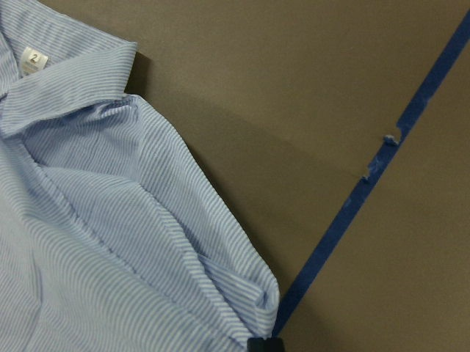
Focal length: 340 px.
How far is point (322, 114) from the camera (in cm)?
23.2
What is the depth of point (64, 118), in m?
0.243
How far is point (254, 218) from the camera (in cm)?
23.3
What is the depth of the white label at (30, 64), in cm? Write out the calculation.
Real size ≈ 2.1 cm
Opposite edges: (25, 75), (37, 51)
Size in pixels = √((37 − 25)² + (75 − 51)²) = 27 px
Depth = focal length × real size / size in pixels = 340 × 2.1 / 27 = 26.4 cm
